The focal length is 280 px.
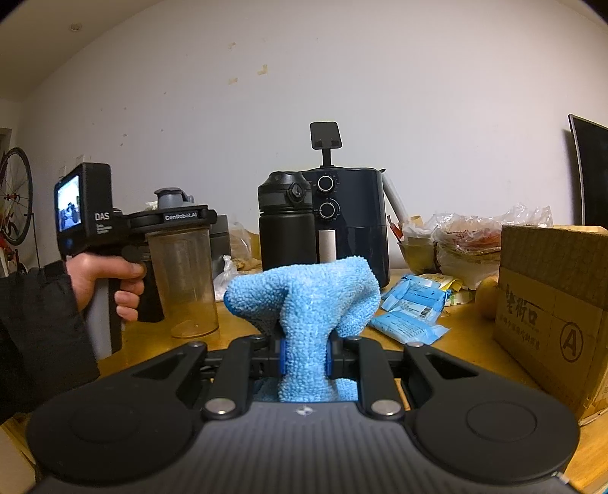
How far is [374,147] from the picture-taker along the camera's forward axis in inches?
38.09

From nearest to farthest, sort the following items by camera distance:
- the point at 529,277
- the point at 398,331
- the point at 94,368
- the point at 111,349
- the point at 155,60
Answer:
the point at 94,368 → the point at 111,349 → the point at 529,277 → the point at 398,331 → the point at 155,60

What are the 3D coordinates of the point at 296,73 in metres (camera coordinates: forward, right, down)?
(0.970, -0.022, -0.739)

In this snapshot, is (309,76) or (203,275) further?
(309,76)

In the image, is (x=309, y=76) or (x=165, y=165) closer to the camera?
(x=309, y=76)

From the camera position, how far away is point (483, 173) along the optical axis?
35.44 inches

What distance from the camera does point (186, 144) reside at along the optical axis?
108.9 centimetres

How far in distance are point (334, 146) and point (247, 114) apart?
622mm

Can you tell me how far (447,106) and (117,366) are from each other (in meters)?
1.249

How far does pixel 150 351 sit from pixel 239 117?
971 mm

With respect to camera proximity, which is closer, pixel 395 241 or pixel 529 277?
pixel 529 277

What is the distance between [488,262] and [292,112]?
0.887 meters

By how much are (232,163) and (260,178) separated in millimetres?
142

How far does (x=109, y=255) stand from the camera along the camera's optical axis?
0.749 ft

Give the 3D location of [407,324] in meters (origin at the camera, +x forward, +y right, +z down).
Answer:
(0.389, 0.156, 0.101)

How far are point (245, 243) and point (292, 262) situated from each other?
0.531 m

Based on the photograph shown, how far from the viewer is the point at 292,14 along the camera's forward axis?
0.923 metres

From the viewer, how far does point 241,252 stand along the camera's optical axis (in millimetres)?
832

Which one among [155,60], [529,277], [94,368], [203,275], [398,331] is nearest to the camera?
[94,368]

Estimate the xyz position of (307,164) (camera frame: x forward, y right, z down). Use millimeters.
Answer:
(1019, 19, -343)

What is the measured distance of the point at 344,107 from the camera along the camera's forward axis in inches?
37.90

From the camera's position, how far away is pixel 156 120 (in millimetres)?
1100

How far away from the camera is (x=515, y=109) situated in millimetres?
818
